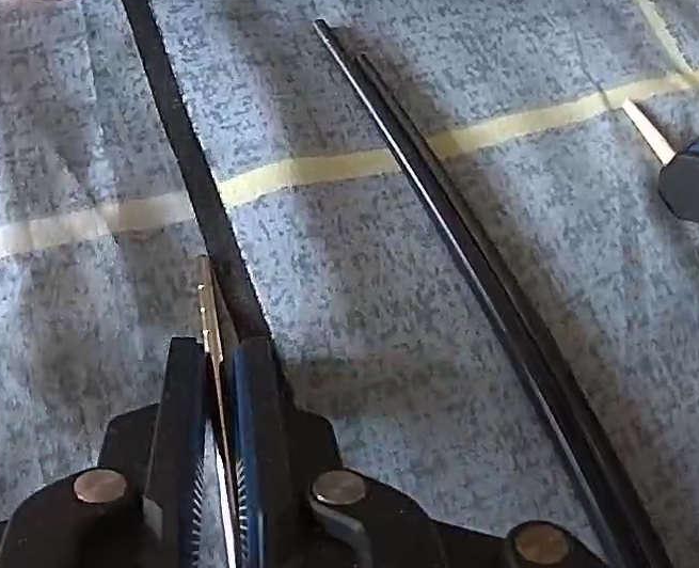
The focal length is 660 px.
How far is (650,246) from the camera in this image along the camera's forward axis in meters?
0.164

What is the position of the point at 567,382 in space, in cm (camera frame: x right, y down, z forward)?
(5.0, 2.3, 14.3)

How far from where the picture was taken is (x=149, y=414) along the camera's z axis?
0.324 ft

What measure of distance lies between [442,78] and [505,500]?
109 millimetres

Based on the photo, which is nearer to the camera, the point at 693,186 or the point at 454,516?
the point at 454,516

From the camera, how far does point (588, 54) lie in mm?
189

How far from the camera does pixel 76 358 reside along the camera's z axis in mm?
121

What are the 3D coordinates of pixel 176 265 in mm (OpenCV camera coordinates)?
(-36, -4, 135)

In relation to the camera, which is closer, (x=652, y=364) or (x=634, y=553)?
(x=634, y=553)

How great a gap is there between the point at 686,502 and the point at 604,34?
143 millimetres

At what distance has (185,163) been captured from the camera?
5.70 inches

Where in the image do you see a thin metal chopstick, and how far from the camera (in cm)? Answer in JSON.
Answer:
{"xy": [205, 312], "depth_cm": 13.1}

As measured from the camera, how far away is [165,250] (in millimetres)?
135

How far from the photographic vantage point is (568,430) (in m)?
0.139

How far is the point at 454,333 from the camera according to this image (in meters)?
0.143

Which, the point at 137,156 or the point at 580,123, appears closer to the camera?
the point at 137,156

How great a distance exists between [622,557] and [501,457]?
1.56 inches

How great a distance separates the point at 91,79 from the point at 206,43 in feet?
0.105
